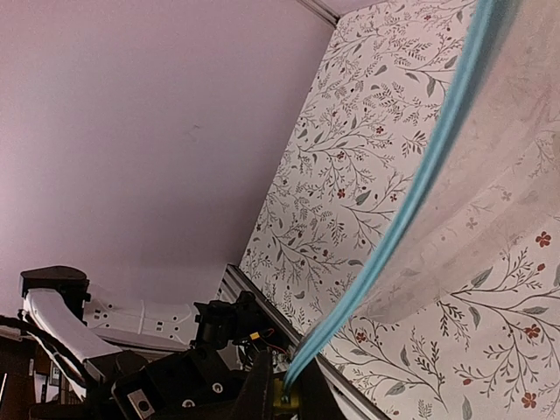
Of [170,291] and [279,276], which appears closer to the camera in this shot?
[279,276]

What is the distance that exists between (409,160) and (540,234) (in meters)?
0.216

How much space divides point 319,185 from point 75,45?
58.4 centimetres

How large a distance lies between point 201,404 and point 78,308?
0.344m

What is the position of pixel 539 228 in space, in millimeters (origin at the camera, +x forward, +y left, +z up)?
(234, -274, -22)

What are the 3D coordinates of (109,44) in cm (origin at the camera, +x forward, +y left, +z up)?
(48.6, 35.7, 34.2)

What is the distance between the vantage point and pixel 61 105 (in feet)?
1.548

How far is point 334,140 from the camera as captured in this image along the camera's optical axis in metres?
0.555

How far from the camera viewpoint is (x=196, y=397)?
0.462ft

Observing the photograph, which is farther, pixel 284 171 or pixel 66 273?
pixel 284 171

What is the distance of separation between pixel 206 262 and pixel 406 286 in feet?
1.686

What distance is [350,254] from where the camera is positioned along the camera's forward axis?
0.450m

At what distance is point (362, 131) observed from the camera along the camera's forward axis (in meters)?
0.500

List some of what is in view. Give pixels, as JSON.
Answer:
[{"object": "zipper", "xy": [412, 196]}]

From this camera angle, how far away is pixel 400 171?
41.4cm

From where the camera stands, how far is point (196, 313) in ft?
1.533

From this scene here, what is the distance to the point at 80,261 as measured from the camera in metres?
0.566
